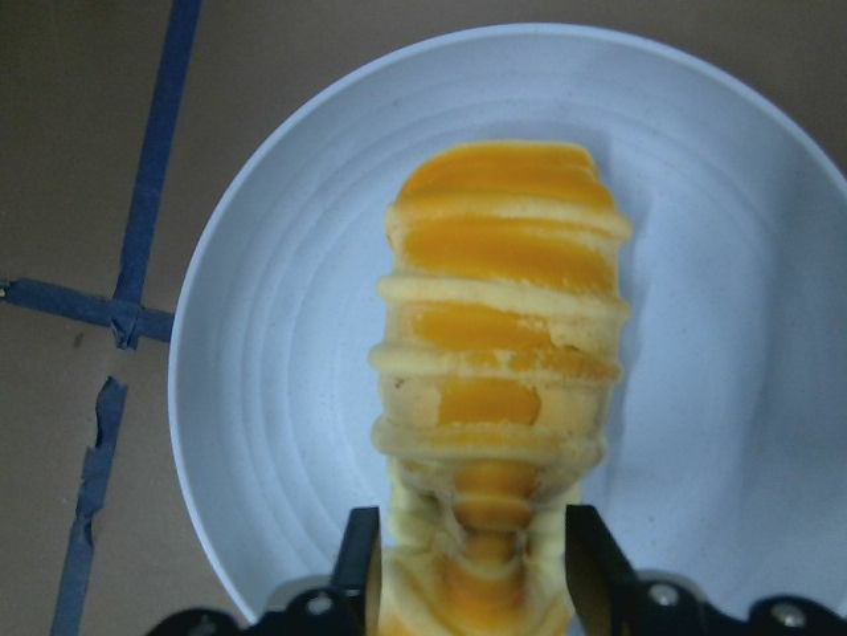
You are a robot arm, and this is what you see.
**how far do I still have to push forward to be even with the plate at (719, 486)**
21mm

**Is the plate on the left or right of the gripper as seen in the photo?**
Right

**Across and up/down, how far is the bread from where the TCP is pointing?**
4mm to the right and 50mm up

